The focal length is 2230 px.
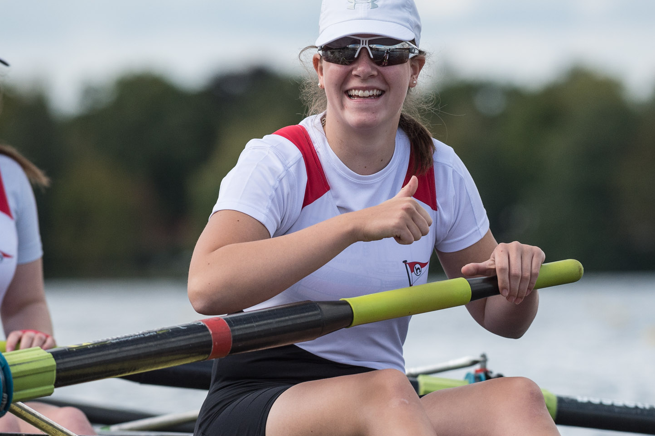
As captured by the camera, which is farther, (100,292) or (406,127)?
(100,292)

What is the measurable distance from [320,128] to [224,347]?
1.13 m

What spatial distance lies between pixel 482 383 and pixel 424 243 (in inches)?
24.3

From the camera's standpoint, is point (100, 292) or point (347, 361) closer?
point (347, 361)

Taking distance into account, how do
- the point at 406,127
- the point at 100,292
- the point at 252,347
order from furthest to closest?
the point at 100,292, the point at 406,127, the point at 252,347

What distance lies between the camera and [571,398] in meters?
9.61

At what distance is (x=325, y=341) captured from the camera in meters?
6.58

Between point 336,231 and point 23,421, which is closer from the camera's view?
point 336,231

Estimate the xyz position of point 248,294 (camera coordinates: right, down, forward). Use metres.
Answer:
(-0.21, 0.21, 6.02)

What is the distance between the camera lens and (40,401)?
9967mm

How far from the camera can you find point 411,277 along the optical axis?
6.76 m

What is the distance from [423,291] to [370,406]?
0.44 m

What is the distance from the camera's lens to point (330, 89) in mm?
6446

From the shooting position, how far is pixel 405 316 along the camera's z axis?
6.59 meters

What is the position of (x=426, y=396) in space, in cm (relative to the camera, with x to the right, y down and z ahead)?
(30, 54, 667)

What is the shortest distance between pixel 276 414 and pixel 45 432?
789 millimetres

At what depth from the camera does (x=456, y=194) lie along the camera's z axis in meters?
7.05

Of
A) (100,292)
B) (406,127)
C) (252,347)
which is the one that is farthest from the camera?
(100,292)

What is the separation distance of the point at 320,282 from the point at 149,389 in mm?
17758

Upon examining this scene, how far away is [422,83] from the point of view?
288 inches

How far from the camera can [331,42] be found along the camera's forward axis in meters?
6.30

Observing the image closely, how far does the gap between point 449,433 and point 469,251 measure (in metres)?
0.91

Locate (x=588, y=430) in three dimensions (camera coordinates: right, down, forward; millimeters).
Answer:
(1992, 1624, 16955)
